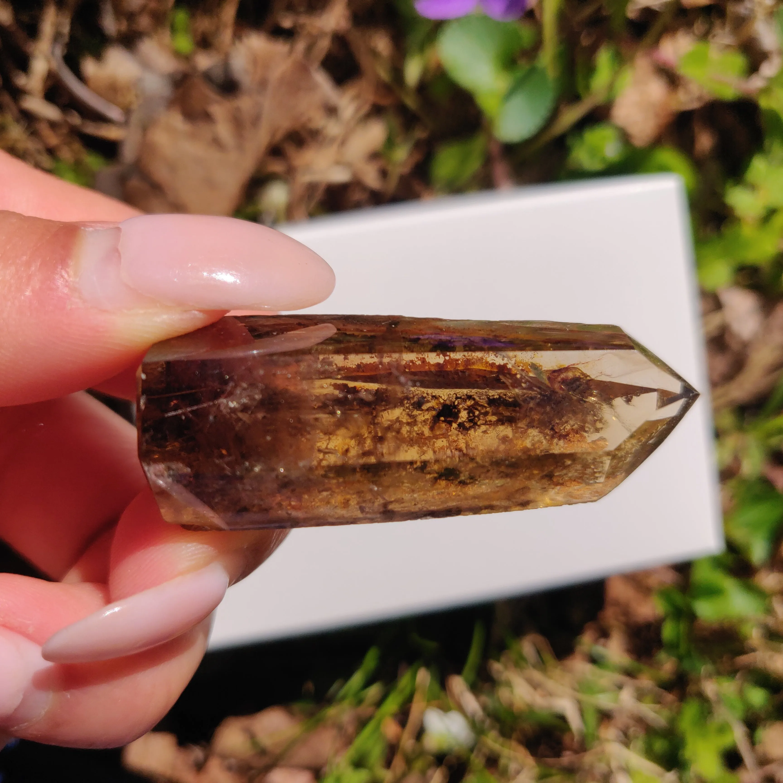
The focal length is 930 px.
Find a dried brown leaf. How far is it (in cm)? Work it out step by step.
Location: (644, 103)
Edges: (638, 146), (648, 55)
Span in pixels = sqrt((648 - 638)^2 + (146 - 55)^2) = 92 px
Physical span: about 1.6 cm
Distance = focal length * physical span / span in pixels = 930 * 1.6 / 92 = 16.2 cm
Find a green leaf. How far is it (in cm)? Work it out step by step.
Location: (480, 55)
Edges: (460, 19), (503, 95)
Span in pixels = sqrt((503 - 460)^2 + (95 - 19)^2) = 87 px
Physical span: about 1.3 cm
Distance = focal length * physical span / span in pixels = 930 * 1.3 / 87 = 13.9 cm
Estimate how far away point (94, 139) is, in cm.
15.7
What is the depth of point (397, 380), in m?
0.097
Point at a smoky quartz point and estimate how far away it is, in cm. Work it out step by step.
Location: (395, 416)
Edges: (141, 428), (693, 401)
Span in pixels = sqrt((693 - 141)^2 + (428 - 401)^2) = 553 px
Physical span: about 5.8 cm
Distance = focal length * physical span / span in pixels = 930 * 5.8 / 553 = 9.8 cm
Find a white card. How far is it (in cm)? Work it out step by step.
Location: (508, 280)
Edges: (367, 621), (653, 175)
Span in pixels = sqrt((653 - 367)^2 + (621 - 175)^2) = 530 px
Physical span: about 7.9 cm
Distance = focal length * physical span / span in pixels = 930 * 7.9 / 530 = 13.9 cm
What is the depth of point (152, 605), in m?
0.105
